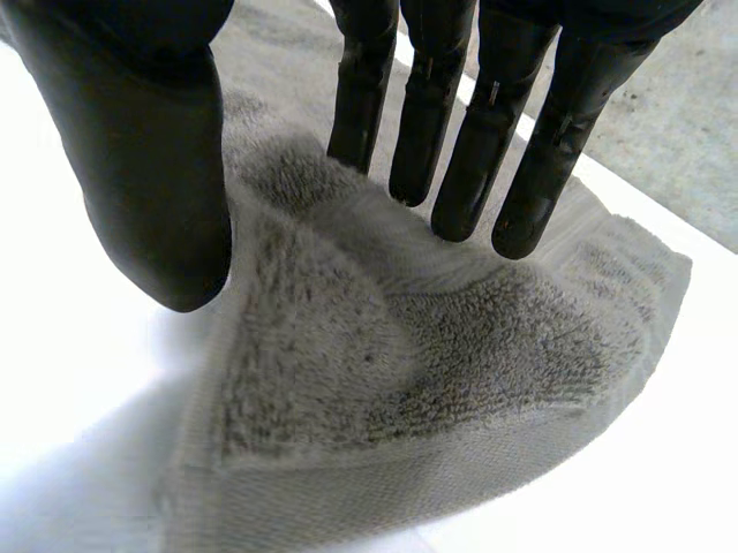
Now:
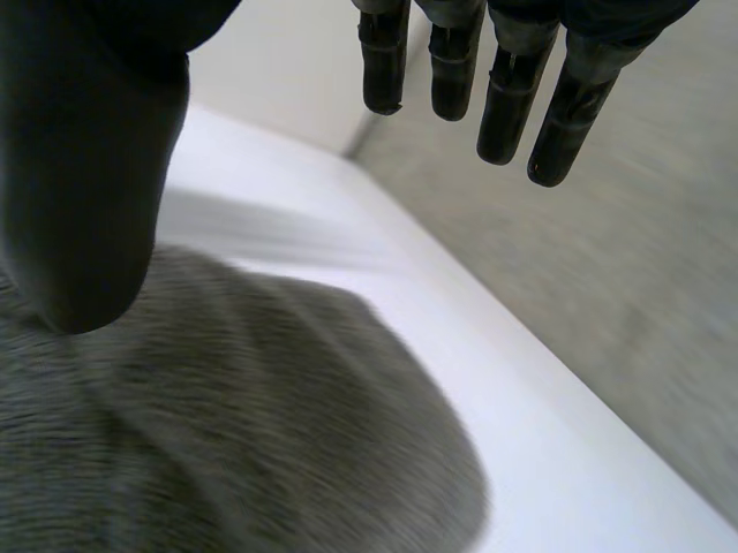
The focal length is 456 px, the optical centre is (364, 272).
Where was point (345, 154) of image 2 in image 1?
out of view
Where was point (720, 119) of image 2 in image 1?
out of view
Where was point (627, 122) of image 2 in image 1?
out of view
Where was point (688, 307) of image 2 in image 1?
out of view
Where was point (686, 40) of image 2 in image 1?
out of view
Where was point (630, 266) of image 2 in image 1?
out of view
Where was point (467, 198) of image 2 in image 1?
out of view
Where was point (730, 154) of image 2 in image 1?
out of view
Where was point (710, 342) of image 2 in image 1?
out of view
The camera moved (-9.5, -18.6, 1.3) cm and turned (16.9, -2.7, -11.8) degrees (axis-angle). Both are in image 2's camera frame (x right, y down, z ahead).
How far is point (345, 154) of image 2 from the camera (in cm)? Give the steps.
In image 1: out of view, so can't triangulate
Estimated depth ≈ 92.8 cm
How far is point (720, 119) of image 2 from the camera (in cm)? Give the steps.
In image 1: out of view, so can't triangulate
Estimated depth ≈ 54.7 cm
